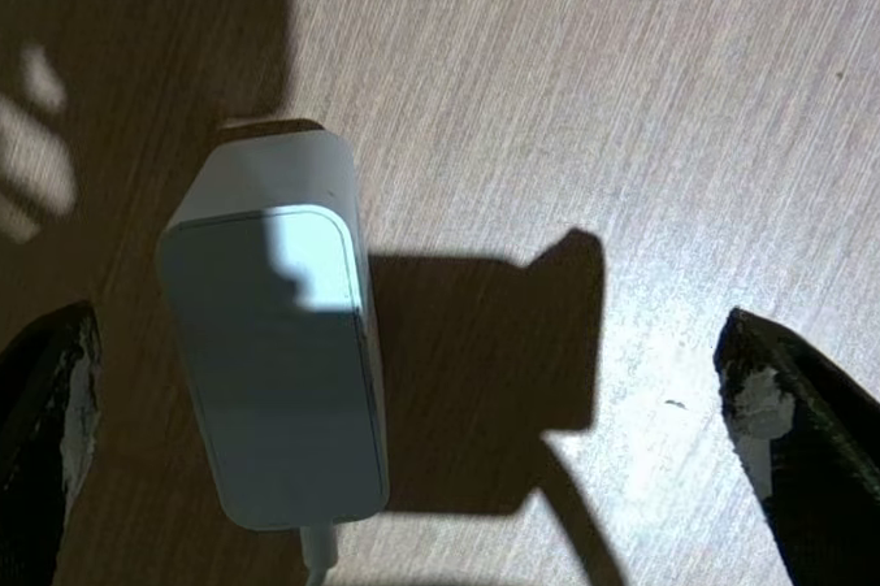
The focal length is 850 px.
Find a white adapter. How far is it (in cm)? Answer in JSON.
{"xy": [265, 282], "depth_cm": 11.6}
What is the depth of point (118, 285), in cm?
17.4
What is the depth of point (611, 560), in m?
0.18
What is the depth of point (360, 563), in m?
0.18
